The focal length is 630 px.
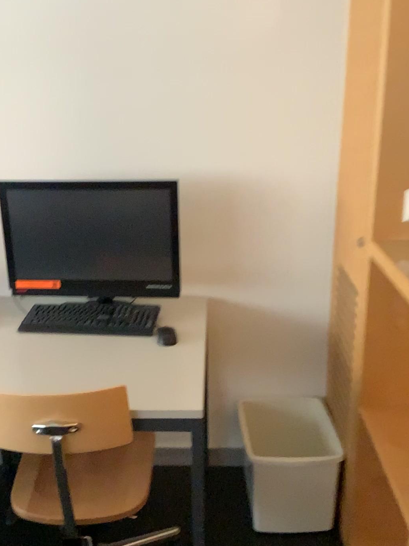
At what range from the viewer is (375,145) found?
1750 millimetres

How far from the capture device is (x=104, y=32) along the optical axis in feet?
6.68

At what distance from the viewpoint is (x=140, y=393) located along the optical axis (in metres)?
1.65

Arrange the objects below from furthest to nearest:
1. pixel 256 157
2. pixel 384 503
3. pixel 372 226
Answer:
pixel 256 157 > pixel 384 503 > pixel 372 226

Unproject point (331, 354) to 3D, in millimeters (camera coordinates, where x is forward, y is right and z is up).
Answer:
(2385, 471, -303)

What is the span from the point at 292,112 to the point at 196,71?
343 millimetres

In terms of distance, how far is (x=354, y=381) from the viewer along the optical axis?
1915mm

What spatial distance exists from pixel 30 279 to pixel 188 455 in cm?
84

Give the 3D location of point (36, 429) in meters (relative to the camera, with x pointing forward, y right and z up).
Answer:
(1.53, -0.41, -0.38)

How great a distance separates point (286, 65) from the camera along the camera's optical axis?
81.3 inches

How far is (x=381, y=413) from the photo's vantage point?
1.86m

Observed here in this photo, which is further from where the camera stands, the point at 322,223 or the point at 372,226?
the point at 322,223

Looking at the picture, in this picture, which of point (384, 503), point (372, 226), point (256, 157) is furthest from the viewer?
point (256, 157)

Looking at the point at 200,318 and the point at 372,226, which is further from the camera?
the point at 200,318

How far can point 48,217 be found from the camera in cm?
201

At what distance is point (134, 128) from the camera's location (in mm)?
2146

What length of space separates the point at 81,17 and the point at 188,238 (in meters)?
0.81

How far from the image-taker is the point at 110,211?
1.99 m

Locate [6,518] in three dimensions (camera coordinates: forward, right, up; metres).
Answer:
(2.21, -0.70, -0.87)

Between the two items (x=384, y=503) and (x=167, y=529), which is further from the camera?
(x=167, y=529)

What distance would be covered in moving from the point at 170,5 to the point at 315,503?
1.70 m

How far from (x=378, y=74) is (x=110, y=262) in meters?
0.97

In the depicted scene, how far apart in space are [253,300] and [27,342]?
84 centimetres
